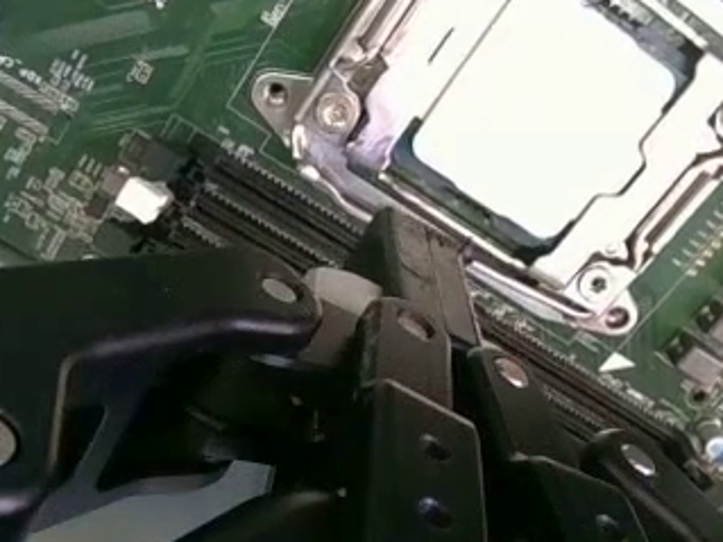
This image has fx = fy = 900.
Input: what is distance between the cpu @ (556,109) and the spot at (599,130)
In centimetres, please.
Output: Estimated: 1.1cm.
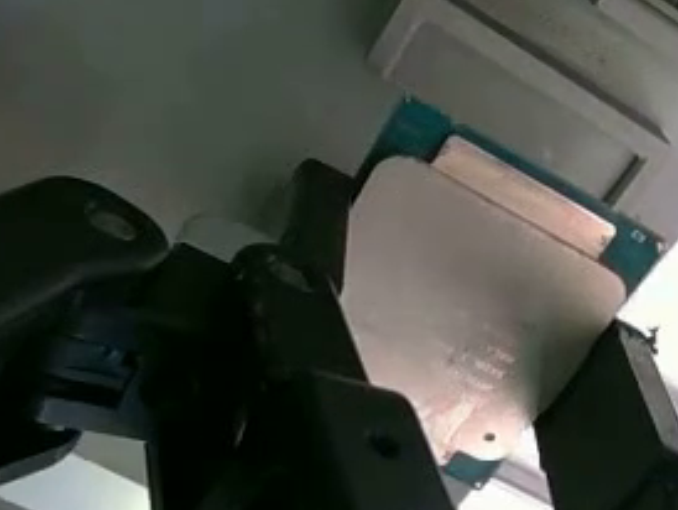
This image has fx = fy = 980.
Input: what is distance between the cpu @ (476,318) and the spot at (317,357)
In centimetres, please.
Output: Estimated: 5.0cm.
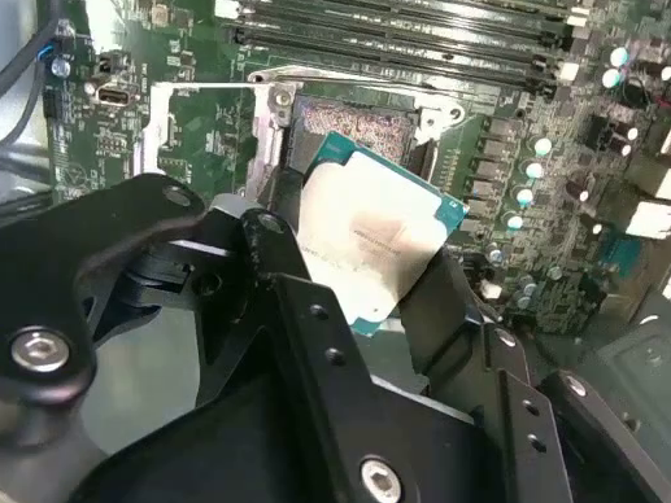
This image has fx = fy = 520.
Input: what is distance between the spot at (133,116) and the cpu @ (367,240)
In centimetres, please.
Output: Estimated: 15.5cm.
